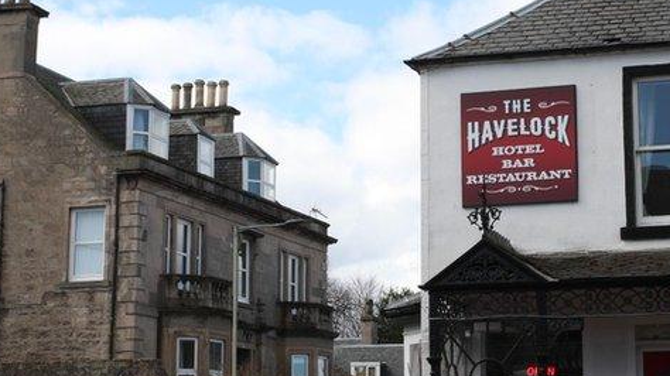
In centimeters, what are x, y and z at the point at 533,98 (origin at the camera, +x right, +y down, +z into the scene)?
(262, -119, 1683)

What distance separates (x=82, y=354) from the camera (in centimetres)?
3356

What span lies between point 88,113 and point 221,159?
23.6 ft

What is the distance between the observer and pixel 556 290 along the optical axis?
15.5 meters

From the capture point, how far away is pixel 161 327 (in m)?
34.9

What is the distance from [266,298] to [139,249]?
8768mm

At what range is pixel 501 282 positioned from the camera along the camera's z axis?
15.3 metres

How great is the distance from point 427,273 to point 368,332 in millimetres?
54771

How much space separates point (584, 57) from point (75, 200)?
20421 millimetres

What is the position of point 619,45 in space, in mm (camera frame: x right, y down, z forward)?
(3699, -1852, 16482)

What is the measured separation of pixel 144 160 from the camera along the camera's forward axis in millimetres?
34342

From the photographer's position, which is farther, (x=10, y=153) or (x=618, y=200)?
(x=10, y=153)

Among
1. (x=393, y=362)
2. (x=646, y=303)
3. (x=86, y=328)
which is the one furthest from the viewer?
(x=393, y=362)

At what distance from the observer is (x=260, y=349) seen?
41.2 meters

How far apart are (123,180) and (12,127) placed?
135 inches

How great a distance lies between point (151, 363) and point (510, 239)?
55.0 feet

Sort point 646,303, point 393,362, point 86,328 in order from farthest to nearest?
point 393,362 → point 86,328 → point 646,303

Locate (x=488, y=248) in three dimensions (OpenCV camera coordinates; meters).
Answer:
(1.85, 0.73, 15.44)

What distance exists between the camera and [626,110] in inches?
647

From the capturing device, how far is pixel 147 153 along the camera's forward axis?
34.5 m

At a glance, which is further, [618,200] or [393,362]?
[393,362]

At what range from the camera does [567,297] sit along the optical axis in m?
15.6

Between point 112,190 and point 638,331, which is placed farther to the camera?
point 112,190
